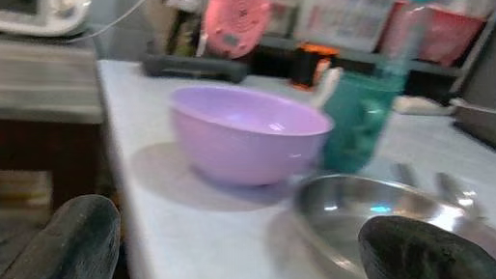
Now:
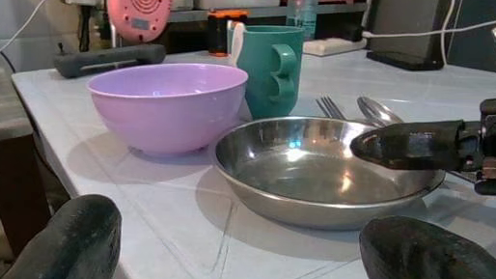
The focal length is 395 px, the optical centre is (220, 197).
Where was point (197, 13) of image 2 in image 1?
[288, 41]
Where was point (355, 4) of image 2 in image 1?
[450, 68]
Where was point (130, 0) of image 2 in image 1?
[226, 16]
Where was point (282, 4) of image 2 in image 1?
[375, 51]
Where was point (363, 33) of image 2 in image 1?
[452, 100]
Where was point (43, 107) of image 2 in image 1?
[119, 100]
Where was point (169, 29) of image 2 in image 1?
[256, 50]
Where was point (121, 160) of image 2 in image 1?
[180, 176]
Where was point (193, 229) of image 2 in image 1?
[237, 274]
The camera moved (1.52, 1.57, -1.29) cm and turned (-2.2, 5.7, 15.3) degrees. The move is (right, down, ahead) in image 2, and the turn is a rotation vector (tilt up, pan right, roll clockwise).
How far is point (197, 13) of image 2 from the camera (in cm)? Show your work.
Match in image 1: (288, 41)
Lens distortion: small
Corrected for the turn = (288, 41) rotated by (2.2, -5.7, -15.3) degrees = (204, 17)
Shift in x = 204 - 197 = 7 px, too small to triangulate
Depth ≈ 84.5 cm
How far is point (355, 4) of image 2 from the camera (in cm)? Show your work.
Match in image 1: (450, 68)
Lens distortion: small
Corrected for the turn = (450, 68) rotated by (2.2, -5.7, -15.3) degrees = (362, 8)
Shift in x = 362 - 355 = 7 px, too small to triangulate
Depth ≈ 103.1 cm
